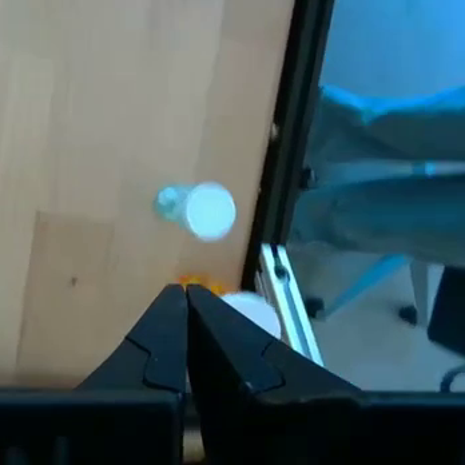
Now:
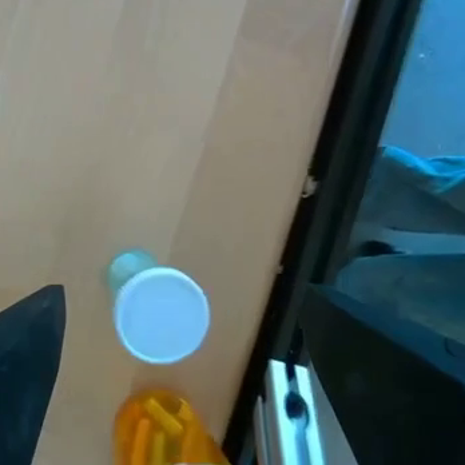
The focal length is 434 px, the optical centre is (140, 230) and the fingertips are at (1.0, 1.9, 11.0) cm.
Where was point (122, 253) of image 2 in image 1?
[163, 188]
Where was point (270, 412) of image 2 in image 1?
[265, 276]
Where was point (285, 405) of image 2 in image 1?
[274, 271]
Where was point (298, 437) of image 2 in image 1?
[285, 289]
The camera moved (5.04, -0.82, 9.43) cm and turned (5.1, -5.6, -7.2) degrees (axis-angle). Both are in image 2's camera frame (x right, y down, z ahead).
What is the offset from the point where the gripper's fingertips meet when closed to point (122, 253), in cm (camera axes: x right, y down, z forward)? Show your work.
In image 1: (163, 188)
Lens distortion: small
With the camera's turn undone = (163, 188) rotated by (-5.1, 5.6, 7.2) degrees = (208, 232)
Disparity in x = 208 − 122 = 86 px
Pixels from centre = 208 − 140 = 68 px
Depth = (focal length × move right − pixels from centre × move ahead) ÷ disparity = (434 × 5.04 − 68 × 9.43) ÷ 86 = (2187.36 − 641.24) ÷ 86 = 1546.12 ÷ 86 = 18.0 cm
Right of the camera = (x − centre x) × depth ÷ focal length = (122 − 140) × 18.0 ÷ 434 = -0.7 cm
Down from the camera = (y − centre y) × depth ÷ focal length = (253 − 230) × 18.0 ÷ 434 = 1.0 cm
Offset = (right, down, depth) − fingertips = (-0.7, 1.0, 18.0) − (1.0, 1.9, 11.0) = (-1.7, -0.9, 7.0) cm
Would the fingertips close on that exact spot? no
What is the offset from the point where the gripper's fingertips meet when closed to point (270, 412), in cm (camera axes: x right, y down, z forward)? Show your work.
In image 1: (265, 276)
Lens distortion: small
With the camera's turn undone = (265, 276) rotated by (-5.1, 5.6, 7.2) degrees = (305, 337)
Disparity in y = 337 − 412 = -75 px
Pixels from centre = 337 − 230 = 107 px
Depth = (focal length × move down − pixels from centre × move ahead) ÷ disparity = (434 × (-0.82) − 107 × 9.43) ÷ (-75) = (-355.88 − 1009.01) ÷ (-75) = -1364.89 ÷ (-75) = 18.2 cm
Right of the camera = (x − centre x) × depth ÷ focal length = (270 − 140) × 18.2 ÷ 434 = 5.5 cm
Down from the camera = (y − centre y) × depth ÷ focal length = (412 − 230) × 18.2 ÷ 434 = 7.6 cm
Offset = (right, down, depth) − fingertips = (5.5, 7.6, 18.2) − (1.0, 1.9, 11.0) = (4.5, 5.7, 7.2) cm
Would the fingertips close on that exact spot? no
